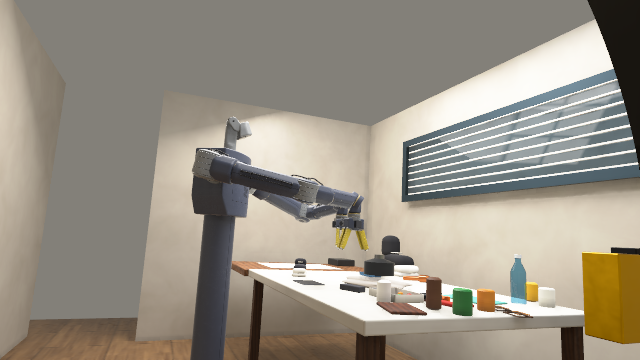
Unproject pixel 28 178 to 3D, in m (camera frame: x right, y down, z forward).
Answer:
(-2.217, -0.011, 3.031)

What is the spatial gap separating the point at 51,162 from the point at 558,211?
404.6cm

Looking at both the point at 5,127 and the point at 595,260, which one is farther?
the point at 5,127

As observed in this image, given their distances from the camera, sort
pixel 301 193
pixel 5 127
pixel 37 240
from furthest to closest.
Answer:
pixel 37 240
pixel 5 127
pixel 301 193

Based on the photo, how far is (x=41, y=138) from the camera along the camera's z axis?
323.6cm

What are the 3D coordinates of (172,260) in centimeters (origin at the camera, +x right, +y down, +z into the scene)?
(-135.9, 74.1, 367.0)

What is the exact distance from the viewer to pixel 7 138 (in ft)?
8.35

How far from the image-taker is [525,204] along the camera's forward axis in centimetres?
256.5

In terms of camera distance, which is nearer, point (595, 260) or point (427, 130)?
point (595, 260)

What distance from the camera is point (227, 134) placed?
6.464 ft

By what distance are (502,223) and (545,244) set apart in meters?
0.35

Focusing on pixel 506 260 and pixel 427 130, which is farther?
pixel 427 130

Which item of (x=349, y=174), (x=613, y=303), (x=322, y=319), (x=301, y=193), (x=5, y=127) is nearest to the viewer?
(x=613, y=303)

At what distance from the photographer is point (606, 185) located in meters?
2.11

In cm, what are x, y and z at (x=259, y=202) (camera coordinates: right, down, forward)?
(-61.3, 22.8, 403.8)

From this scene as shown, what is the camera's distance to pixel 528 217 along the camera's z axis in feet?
8.31

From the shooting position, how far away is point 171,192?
3.73 meters

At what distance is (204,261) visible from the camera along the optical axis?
184.7 centimetres

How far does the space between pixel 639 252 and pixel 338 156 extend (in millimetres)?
3280

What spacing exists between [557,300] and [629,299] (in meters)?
1.19

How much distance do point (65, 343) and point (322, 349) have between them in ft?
7.08

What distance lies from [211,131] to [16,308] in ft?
6.99

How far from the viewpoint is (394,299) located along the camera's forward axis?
1624mm
